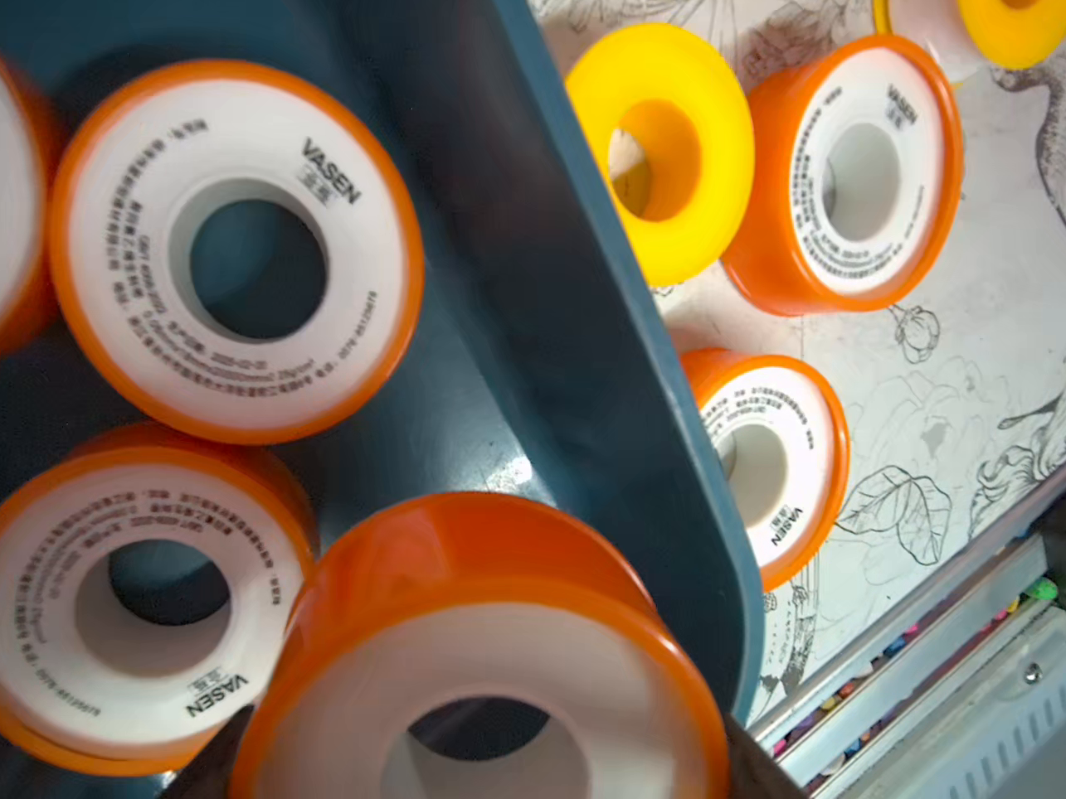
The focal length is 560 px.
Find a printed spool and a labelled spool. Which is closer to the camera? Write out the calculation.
Printed spool: at (110, 691), depth ≈ 12.0 cm
Labelled spool: at (846, 225), depth ≈ 17.9 cm
Compare the depths: 12.0 < 17.9
Closer to the camera: printed spool
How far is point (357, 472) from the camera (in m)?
0.153
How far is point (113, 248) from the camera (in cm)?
10.6
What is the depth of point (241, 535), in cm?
12.3
